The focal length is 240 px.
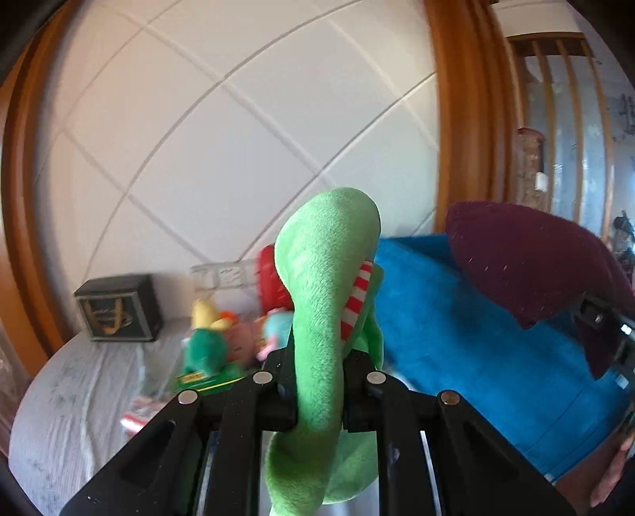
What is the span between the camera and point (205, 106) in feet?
1.694

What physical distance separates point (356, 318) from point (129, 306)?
2.220 feet

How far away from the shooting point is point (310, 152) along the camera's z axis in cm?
65.9

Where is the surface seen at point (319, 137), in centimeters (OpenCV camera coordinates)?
(1.0, -38.6, 65.0)

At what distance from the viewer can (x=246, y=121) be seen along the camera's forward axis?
572 mm

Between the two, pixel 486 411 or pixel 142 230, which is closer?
pixel 486 411

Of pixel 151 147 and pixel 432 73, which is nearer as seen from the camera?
pixel 151 147

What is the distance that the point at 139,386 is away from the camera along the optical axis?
0.416 metres

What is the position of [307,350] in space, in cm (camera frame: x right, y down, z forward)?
(-0.3, 3.0, 8.6)

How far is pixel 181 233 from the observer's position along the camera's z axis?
0.626 metres

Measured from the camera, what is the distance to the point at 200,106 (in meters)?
0.512

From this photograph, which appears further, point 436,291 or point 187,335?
point 187,335

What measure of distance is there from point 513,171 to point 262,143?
3.344 feet

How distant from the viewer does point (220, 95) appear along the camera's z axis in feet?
1.697

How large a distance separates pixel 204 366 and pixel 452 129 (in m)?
0.986

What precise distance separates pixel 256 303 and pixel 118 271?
1.569 feet

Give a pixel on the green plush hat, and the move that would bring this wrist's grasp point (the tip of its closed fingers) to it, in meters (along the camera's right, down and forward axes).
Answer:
(326, 318), offset (0.004, -0.016, -0.037)

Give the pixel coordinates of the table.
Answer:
[79,405]

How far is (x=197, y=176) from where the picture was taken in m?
0.587
